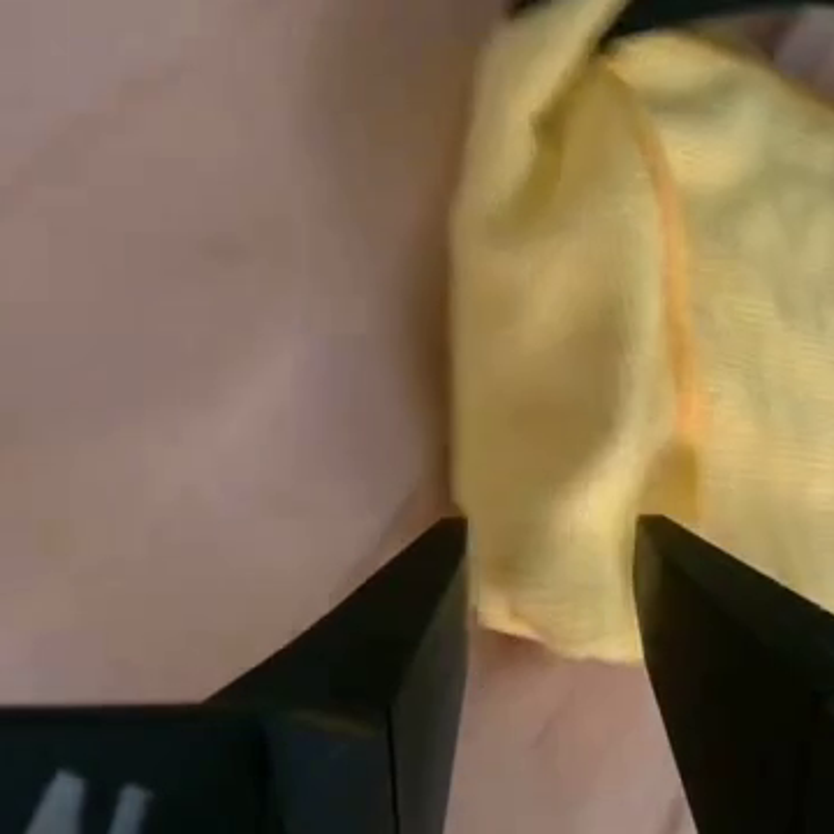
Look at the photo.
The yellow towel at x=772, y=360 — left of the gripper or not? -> no
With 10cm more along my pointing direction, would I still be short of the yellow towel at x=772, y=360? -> no
